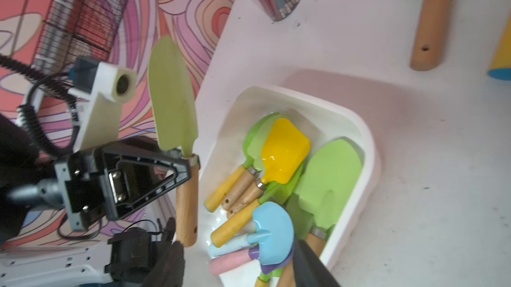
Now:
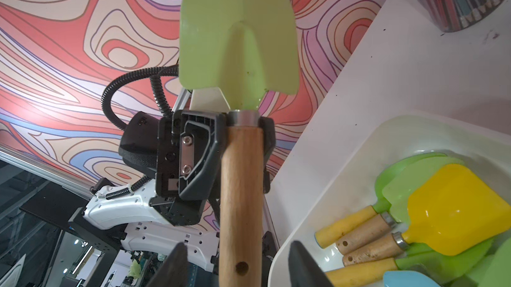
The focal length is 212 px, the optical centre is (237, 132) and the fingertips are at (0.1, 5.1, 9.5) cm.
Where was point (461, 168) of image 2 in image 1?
[284, 120]
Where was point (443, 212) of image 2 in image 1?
[281, 154]
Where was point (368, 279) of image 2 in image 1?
[244, 222]
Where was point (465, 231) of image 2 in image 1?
[291, 163]
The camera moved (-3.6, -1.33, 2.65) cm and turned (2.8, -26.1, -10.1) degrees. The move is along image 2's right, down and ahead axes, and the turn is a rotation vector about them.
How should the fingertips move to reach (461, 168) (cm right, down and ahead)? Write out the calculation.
Same point in image 1: (284, 120)
Lens distortion: small
Without the rotation = (284, 120) rotated by (-2.8, 26.1, 10.1) degrees = (406, 149)
Parallax in x = 406 - 461 = -55 px
Pixels from centre = 406 - 237 = 169 px
Depth = (focal length * move right - pixels from centre * move ahead) / parallax = (212 * (-3.6) - 169 * 2.65) / (-55) = (-763.2 - 447.85) / (-55) = -1211.05 / (-55) = 22.0 cm
Right of the camera: about 23.4 cm
Down from the camera: about 3.5 cm
Offset = (right, down, depth) - fingertips = (23.4, 3.5, 22.0) - (0.1, 5.1, 9.5) = (23.3, -1.6, 12.5) cm
Between the fingers? no
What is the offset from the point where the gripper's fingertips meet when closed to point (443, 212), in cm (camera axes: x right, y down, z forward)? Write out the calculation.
Same point in image 1: (281, 154)
Lens distortion: small
Without the rotation = (281, 154) rotated by (-2.8, 26.1, 10.1) degrees = (394, 190)
Parallax in x = 394 - 443 = -49 px
Pixels from centre = 394 - 237 = 157 px
Depth = (focal length * move right - pixels from centre * move ahead) / parallax = (212 * (-3.6) - 157 * 2.65) / (-49) = (-763.2 - 416.05) / (-49) = -1179.25 / (-49) = 24.1 cm
Right of the camera: about 23.6 cm
Down from the camera: about 8.6 cm
Offset = (right, down, depth) - fingertips = (23.6, 8.6, 24.1) - (0.1, 5.1, 9.5) = (23.5, 3.5, 14.6) cm
Between the fingers? no
